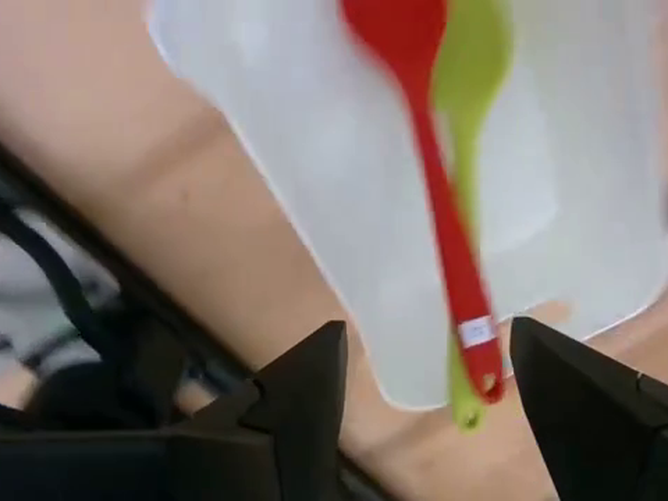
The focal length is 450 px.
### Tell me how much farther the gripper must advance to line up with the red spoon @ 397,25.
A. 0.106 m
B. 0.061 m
A.

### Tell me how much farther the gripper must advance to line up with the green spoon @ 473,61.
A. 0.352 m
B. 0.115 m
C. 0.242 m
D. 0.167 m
B.

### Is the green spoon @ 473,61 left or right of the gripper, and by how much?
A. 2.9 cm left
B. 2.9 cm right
B.

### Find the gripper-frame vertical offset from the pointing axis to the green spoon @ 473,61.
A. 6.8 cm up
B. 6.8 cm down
A.

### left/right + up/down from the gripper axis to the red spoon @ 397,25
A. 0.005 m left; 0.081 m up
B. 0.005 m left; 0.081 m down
A.

